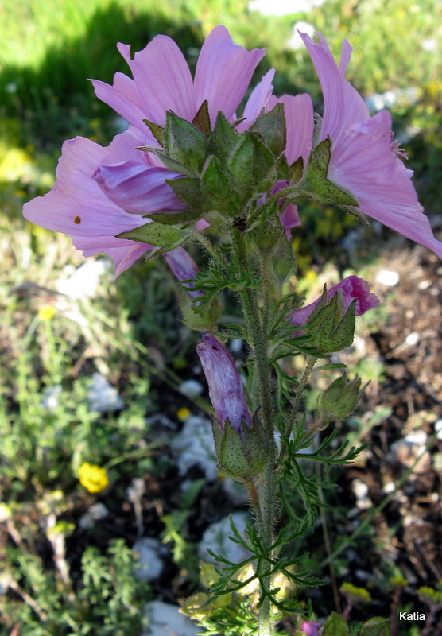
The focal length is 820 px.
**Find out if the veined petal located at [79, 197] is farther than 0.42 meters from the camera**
Nope

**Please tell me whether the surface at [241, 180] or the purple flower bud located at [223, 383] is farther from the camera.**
The purple flower bud located at [223, 383]

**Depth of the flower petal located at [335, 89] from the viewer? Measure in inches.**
Approximately 6.3 inches

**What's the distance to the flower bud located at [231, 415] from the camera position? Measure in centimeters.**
Approximately 18.0 centimeters

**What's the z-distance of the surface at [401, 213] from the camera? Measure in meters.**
Approximately 0.166 meters

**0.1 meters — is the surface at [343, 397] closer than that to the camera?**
Nope

